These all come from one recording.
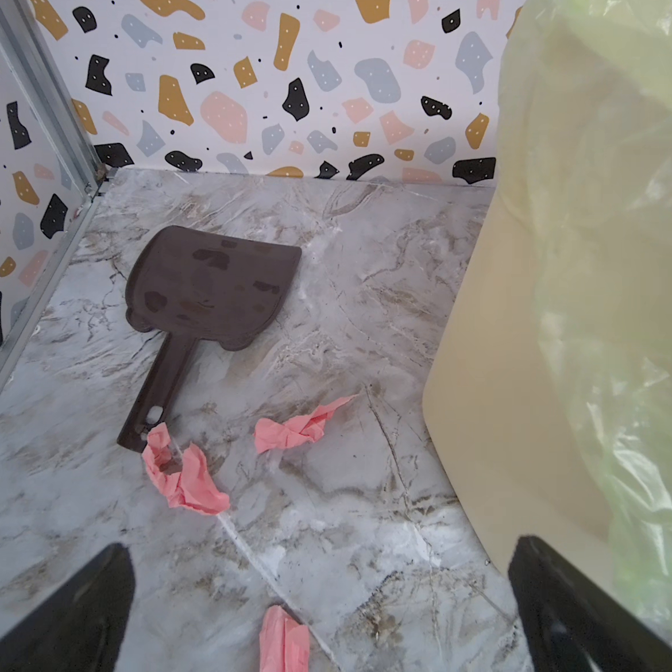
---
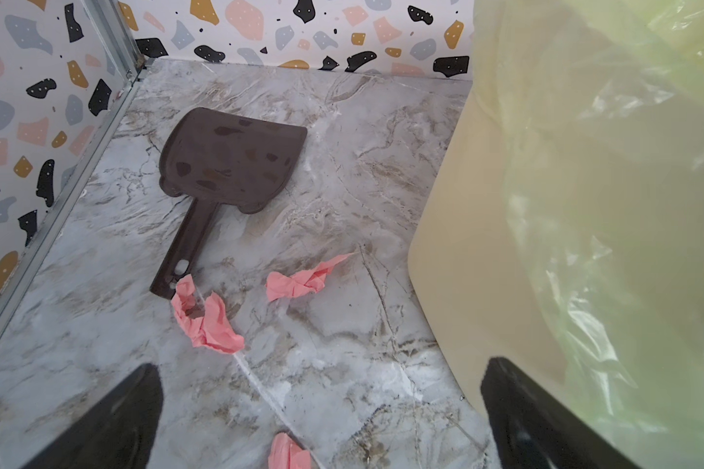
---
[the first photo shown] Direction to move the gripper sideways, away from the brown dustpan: right.
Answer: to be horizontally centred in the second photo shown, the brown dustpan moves right.
